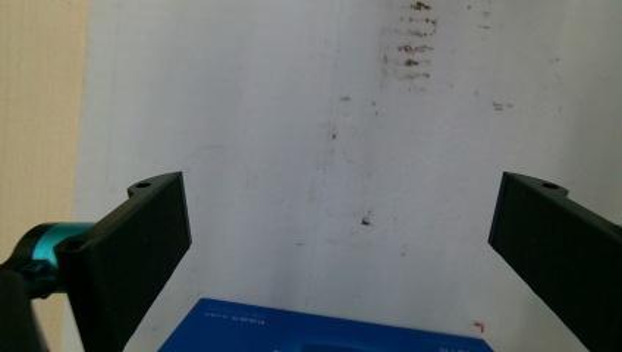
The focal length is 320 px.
* **point (x=388, y=62) observed depth:** 26 centimeters
* **point (x=307, y=141) depth value:** 26 centimeters
* **point (x=201, y=173) depth value:** 26 centimeters
* **estimated depth of point (x=575, y=115):** 26 centimeters
* **straight-line distance point (x=307, y=141) to point (x=201, y=173):** 9 centimeters
